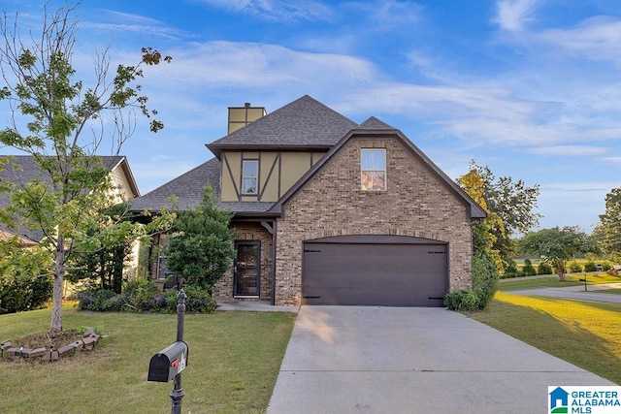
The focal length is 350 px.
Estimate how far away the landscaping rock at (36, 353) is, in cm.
594.5
